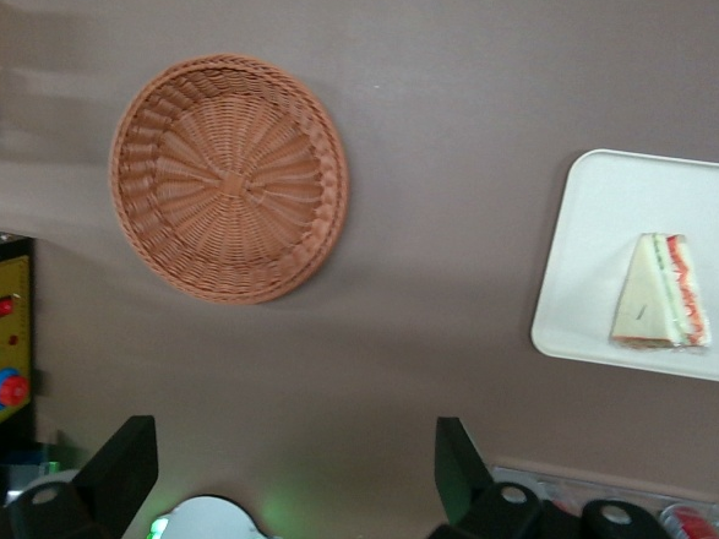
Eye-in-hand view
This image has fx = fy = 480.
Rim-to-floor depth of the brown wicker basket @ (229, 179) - 4.6 cm
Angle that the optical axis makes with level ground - 77°
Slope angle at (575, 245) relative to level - 0°
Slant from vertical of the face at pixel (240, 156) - 87°
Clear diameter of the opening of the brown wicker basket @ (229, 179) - 27.7 cm
